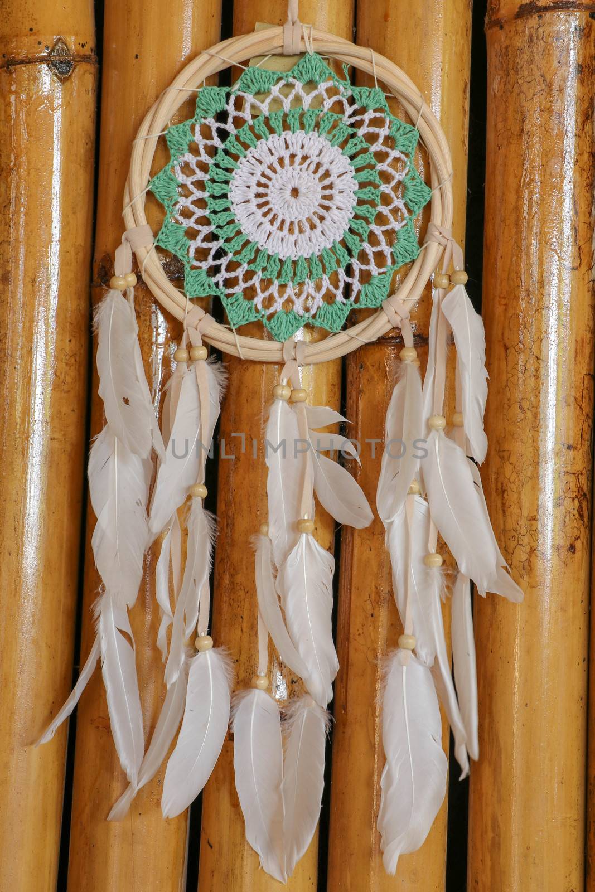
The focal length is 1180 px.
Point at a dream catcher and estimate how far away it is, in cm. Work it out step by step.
Location: (286, 267)
Edge pixels: (286, 872), (293, 17)
Size in the image = sqrt((293 - 286)^2 + (872 - 17)^2) = 855 px
True size ≈ 50.9 cm
Depth = focal length * true size / size in the image = 1180 * 50.9 / 855 = 70.2 cm
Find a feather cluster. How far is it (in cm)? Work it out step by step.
Location: (416, 575)
Edge pixels: (394, 869), (456, 285)
Size in the image = sqrt((456 - 394)^2 + (869 - 285)^2) = 587 px
True size ≈ 34.9 cm
Depth = focal length * true size / size in the image = 1180 * 34.9 / 587 = 70.2 cm
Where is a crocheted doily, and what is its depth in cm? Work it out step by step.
Location: (291, 198)
Edge pixels: (233, 324), (345, 80)
Size in the image = sqrt((345 - 233)^2 + (324 - 80)^2) = 268 px
True size ≈ 16.0 cm
Depth = focal length * true size / size in the image = 1180 * 16.0 / 268 = 70.4 cm
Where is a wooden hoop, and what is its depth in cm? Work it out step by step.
Location: (276, 47)
Edge pixels: (246, 34), (337, 358)
Size in the image = sqrt((337 - 246)^2 + (358 - 34)^2) = 337 px
True size ≈ 20.1 cm
Depth = focal length * true size / size in the image = 1180 * 20.1 / 337 = 70.4 cm
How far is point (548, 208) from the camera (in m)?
0.719
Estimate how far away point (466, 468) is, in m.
0.701
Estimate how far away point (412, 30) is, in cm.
71.4
